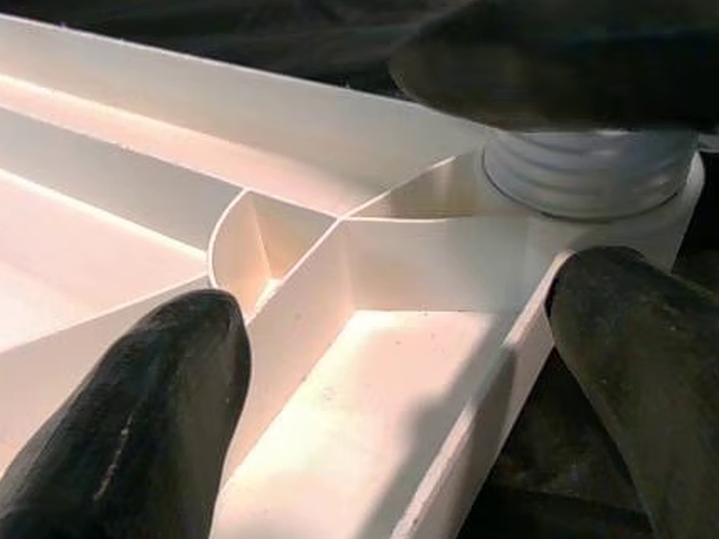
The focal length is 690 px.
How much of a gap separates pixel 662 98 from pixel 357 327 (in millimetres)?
91

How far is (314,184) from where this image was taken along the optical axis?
8.94 inches

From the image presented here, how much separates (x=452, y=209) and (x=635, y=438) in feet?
0.354

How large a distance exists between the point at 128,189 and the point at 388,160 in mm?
80

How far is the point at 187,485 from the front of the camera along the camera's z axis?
7.4cm

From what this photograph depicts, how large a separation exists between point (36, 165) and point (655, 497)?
215mm

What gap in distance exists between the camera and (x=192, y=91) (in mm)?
241

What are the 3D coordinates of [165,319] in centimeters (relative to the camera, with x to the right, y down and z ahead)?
(-2.4, 0.6, 8.6)

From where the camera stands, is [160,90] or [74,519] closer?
[74,519]

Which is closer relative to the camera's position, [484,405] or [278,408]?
[484,405]

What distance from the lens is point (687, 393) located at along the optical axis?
72 millimetres

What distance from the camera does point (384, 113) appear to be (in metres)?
0.200

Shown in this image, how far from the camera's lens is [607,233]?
0.532ft

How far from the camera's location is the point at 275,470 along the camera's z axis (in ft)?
0.495

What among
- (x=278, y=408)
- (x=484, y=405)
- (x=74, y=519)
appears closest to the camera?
(x=74, y=519)

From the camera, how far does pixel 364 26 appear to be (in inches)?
11.36

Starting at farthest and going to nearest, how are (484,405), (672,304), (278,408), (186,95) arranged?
(186,95) > (278,408) > (484,405) > (672,304)

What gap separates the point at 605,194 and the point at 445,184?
4.2 centimetres

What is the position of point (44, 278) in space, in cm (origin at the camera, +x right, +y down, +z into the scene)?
(-9.6, 0.3, 20.5)

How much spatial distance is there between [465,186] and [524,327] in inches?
2.49

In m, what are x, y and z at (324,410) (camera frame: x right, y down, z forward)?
(-0.008, 0.032, 0.161)

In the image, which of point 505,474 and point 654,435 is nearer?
point 654,435

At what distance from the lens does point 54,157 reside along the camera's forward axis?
0.219 m
